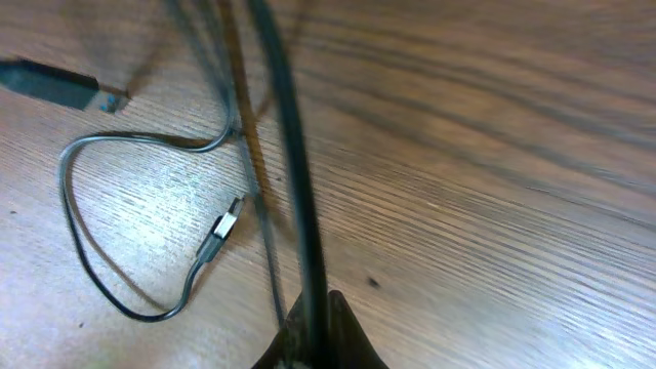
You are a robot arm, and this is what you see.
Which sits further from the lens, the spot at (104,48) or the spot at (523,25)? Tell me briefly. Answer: Farther: the spot at (104,48)
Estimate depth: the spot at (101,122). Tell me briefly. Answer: About 159 millimeters.
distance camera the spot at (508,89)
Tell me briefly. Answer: The camera is 100 millimeters from the spot at (508,89).
